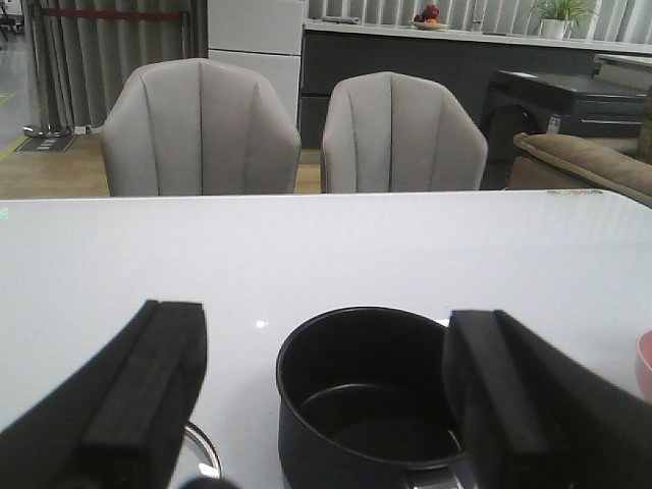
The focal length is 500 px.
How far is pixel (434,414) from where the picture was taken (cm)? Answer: 44.8
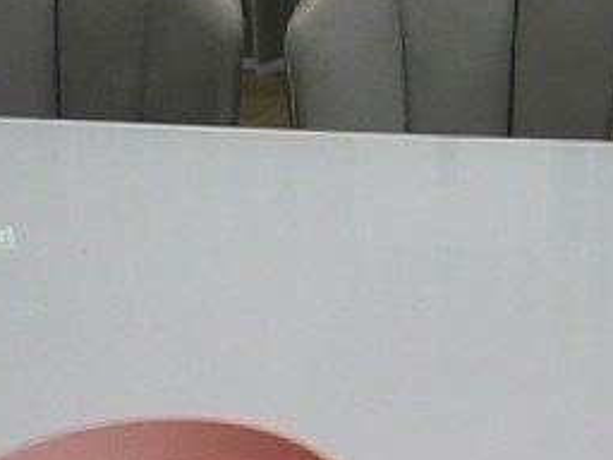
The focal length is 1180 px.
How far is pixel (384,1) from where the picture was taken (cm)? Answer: 127.4
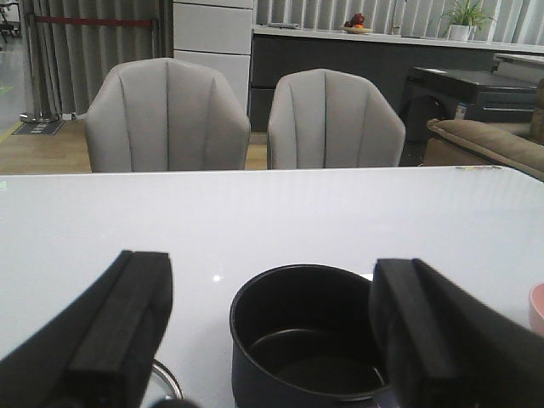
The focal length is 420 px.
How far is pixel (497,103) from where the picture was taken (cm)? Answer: 186.2
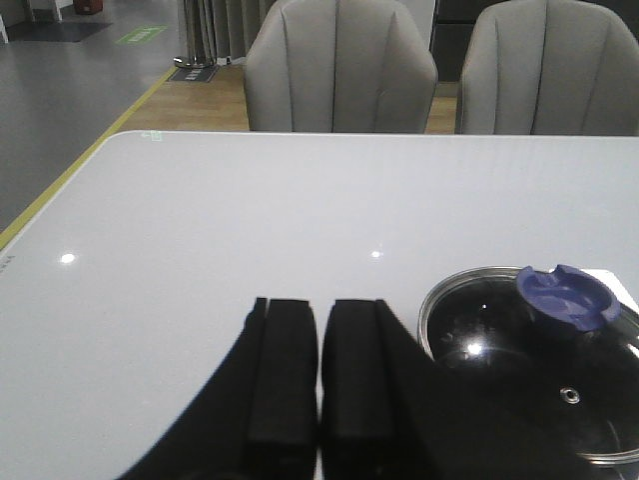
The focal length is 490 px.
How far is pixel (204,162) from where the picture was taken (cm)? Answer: 78.2
